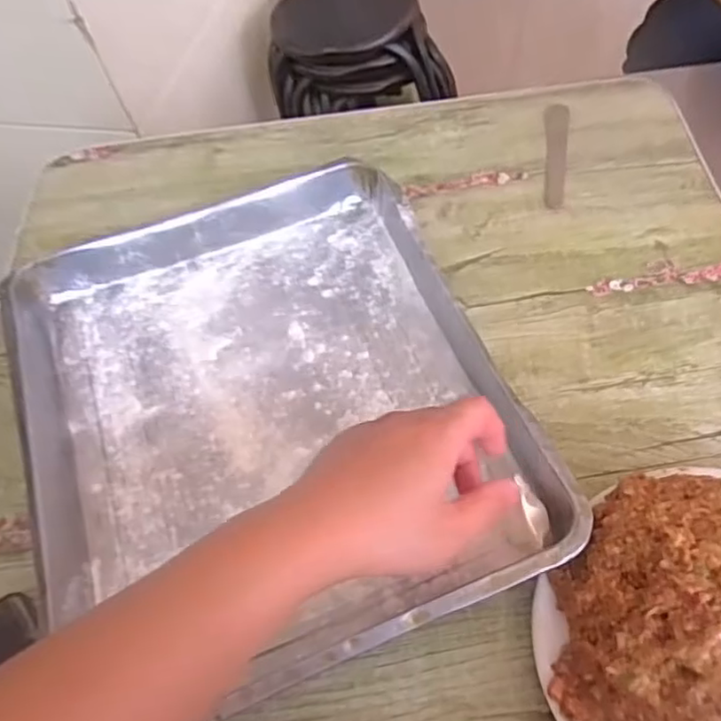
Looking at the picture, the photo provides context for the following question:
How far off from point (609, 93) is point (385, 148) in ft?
0.830

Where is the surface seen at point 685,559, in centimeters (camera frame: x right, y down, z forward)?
(17.6, 10.7, 31.8)

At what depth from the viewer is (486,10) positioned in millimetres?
2168

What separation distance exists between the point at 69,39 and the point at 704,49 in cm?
89.7

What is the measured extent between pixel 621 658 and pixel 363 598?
167mm

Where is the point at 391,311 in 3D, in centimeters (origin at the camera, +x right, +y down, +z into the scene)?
(3.0, -3.8, 57.0)

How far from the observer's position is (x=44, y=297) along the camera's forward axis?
635 millimetres

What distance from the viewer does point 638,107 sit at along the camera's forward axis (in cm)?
70.0

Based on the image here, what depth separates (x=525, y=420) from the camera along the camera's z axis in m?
0.423

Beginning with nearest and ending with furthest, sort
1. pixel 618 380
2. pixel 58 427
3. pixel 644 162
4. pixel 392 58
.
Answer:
pixel 618 380 → pixel 58 427 → pixel 644 162 → pixel 392 58

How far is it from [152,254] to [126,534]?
267 mm

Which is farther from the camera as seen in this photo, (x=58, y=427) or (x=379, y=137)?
(x=379, y=137)

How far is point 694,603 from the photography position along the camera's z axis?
303mm

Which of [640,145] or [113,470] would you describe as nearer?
[113,470]

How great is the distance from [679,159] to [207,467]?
0.527 m

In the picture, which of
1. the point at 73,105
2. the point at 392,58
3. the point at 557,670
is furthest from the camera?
the point at 392,58

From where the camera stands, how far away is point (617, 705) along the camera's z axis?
30.7cm

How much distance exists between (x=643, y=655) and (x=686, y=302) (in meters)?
0.325

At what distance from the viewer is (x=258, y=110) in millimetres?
1540

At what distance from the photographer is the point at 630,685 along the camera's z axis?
0.302 meters

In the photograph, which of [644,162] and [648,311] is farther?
[644,162]

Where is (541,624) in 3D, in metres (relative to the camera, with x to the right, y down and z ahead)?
(0.109, 0.161, 0.365)

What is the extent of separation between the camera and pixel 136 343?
1.977 ft
